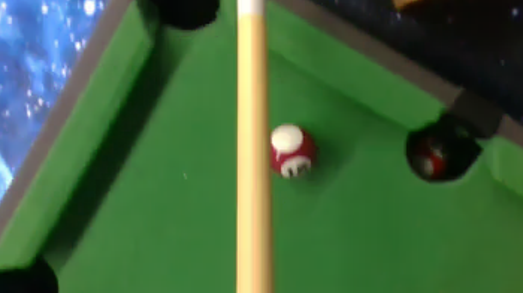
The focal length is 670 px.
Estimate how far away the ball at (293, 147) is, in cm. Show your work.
Actual size ~ 2.4 cm
Edge pixels: (293, 124), (293, 177)
Apparent size = 177 - 124 = 53 px
Distance from the camera = focal length * actual size / apparent size = 670 * 2.4 / 53 = 30.3 cm
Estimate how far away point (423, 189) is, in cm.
32.7
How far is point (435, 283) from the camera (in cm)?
33.5
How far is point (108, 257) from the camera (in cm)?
34.6
